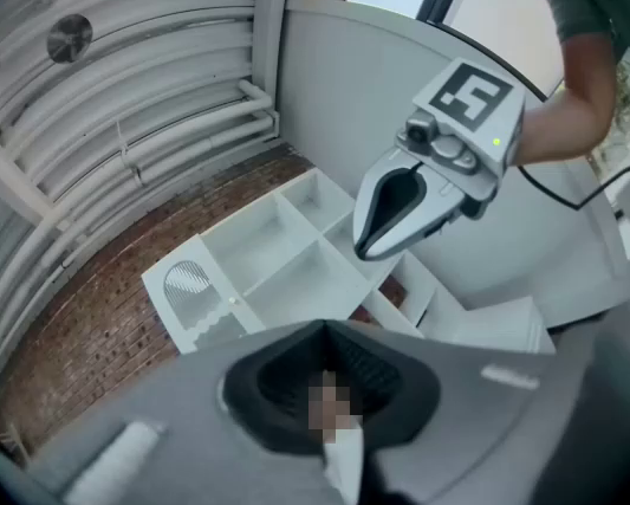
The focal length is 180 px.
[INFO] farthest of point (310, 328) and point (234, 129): point (234, 129)
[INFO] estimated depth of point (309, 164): 137 centimetres
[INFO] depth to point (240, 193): 118 centimetres
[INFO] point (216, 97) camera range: 95 centimetres
